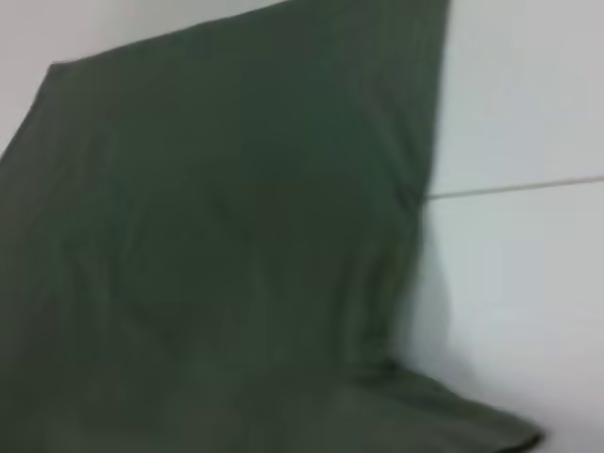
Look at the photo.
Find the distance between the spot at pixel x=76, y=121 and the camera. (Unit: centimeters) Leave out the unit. 69.3
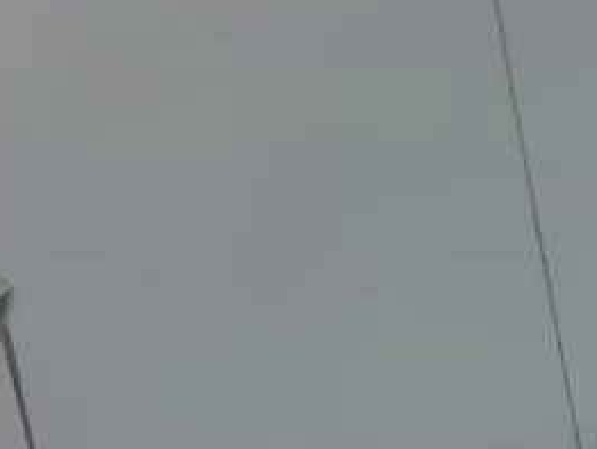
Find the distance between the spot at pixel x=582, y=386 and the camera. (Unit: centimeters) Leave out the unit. 103.7
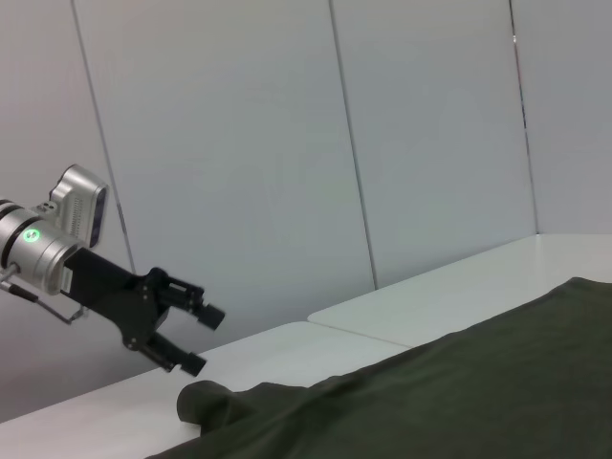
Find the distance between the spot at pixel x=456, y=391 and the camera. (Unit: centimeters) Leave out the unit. 55.9
